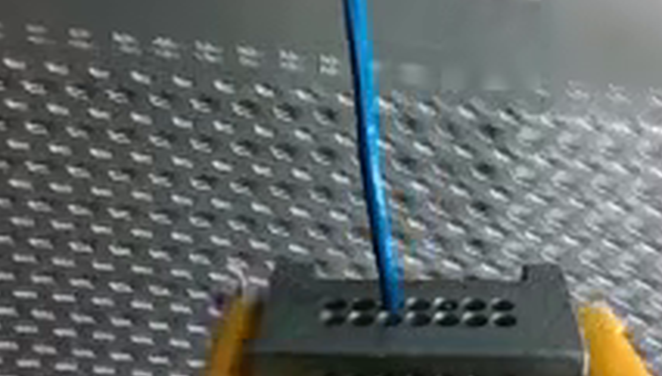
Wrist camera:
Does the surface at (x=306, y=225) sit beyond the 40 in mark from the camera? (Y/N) N.
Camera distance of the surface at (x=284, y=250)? From the look of it, the surface at (x=284, y=250) is 19.0 in from the camera.
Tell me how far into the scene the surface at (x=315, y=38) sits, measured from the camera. The distance between the lens and the surface at (x=315, y=38) is 17.7 in.
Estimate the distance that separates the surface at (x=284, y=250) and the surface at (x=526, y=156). The direct distance between the surface at (x=284, y=250) and the surface at (x=526, y=156) works out to 5.2 in.
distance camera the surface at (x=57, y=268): In this image, the depth of the surface at (x=57, y=268) is roughly 19.5 in.
